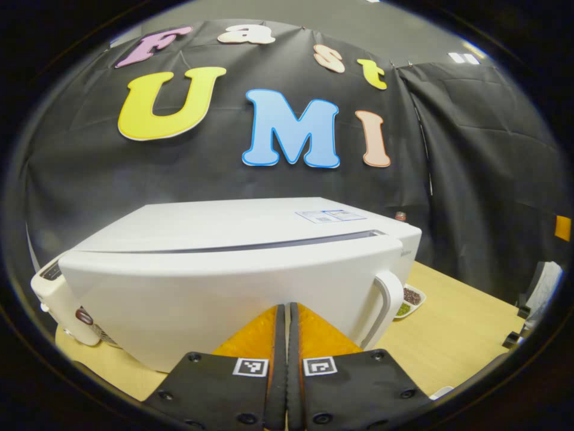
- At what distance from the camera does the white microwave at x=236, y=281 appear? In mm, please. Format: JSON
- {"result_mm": 123}
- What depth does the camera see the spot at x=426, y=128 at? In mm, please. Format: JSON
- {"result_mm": 796}
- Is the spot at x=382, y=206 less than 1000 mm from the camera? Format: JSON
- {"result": true}
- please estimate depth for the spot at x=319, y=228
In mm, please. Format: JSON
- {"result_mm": 211}
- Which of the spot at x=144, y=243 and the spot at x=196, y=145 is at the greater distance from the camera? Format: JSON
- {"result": "spot at x=196, y=145"}
